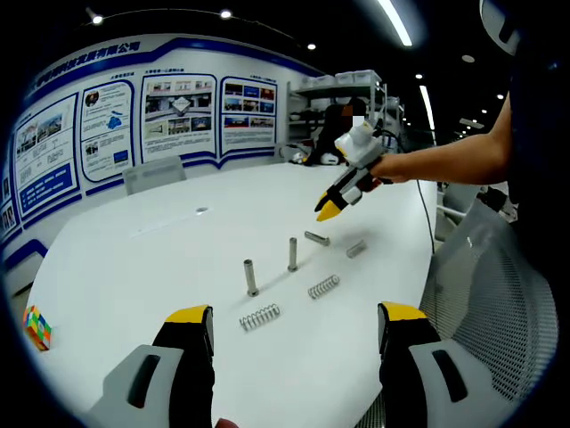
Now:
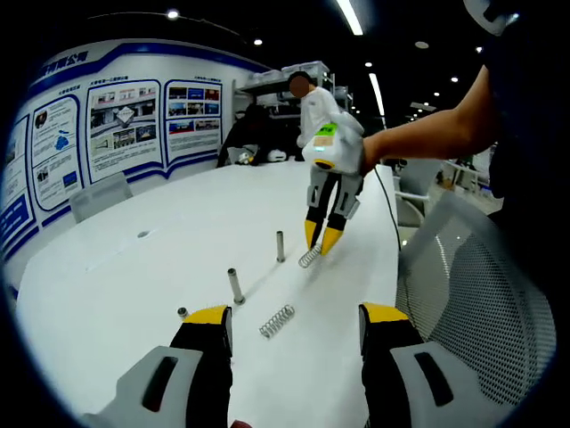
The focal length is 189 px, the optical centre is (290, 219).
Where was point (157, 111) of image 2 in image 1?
[213, 105]
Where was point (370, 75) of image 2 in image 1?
[421, 87]
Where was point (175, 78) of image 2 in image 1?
[231, 74]
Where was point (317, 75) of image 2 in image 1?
[370, 84]
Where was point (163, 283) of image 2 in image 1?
[220, 251]
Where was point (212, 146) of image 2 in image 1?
[266, 143]
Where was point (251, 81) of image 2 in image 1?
[306, 85]
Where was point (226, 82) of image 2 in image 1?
[281, 83]
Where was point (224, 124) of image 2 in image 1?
[279, 123]
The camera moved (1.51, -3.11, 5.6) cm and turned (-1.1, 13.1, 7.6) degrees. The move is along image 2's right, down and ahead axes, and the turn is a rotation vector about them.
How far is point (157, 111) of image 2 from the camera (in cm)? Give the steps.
Same point in image 1: (213, 105)
Lens distortion: too large to triangulate
Depth by eye ≈ 144.9 cm
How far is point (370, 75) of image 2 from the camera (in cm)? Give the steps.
Same point in image 1: (421, 87)
Lens distortion: too large to triangulate
Depth by eye ≈ 329.8 cm
